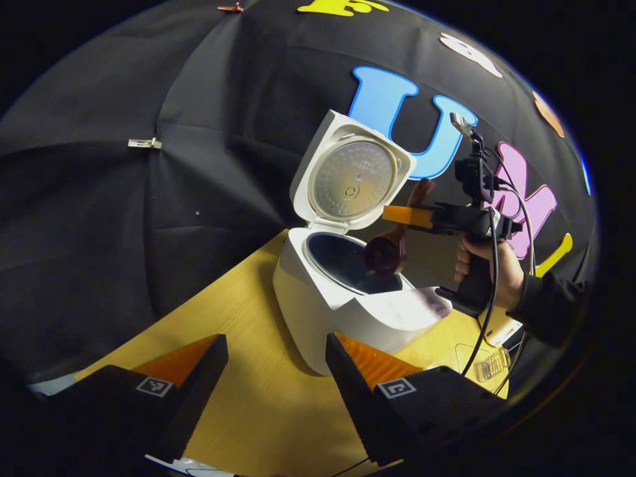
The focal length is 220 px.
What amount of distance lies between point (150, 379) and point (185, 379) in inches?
0.77

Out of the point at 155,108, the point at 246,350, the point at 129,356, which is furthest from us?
the point at 155,108

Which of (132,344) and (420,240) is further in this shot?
(420,240)

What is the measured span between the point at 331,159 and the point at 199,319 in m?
0.383

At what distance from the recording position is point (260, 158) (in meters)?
0.569

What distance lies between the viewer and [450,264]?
0.615 meters

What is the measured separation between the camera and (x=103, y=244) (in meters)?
0.359

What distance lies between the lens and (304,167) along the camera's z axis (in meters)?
0.354

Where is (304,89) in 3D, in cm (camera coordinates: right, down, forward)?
(-1.1, -43.8, 42.5)

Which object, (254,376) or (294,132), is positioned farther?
(294,132)

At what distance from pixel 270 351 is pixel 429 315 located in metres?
0.245

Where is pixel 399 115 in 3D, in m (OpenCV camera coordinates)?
(0.216, -0.337, 0.414)

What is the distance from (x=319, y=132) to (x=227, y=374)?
1.466 feet

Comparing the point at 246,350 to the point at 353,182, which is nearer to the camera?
the point at 246,350

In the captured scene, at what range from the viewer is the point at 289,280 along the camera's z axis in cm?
35.0

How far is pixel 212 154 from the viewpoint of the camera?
535mm

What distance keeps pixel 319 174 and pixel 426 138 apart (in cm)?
31.8

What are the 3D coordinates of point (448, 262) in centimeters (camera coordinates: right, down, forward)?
(44.3, 8.3, 61.1)

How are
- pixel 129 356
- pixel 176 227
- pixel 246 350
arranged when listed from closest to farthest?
pixel 129 356, pixel 246 350, pixel 176 227

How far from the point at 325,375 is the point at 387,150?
0.475m

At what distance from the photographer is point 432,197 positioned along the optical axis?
50.8 cm

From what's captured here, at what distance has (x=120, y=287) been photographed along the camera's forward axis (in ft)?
1.468

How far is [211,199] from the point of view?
614 millimetres
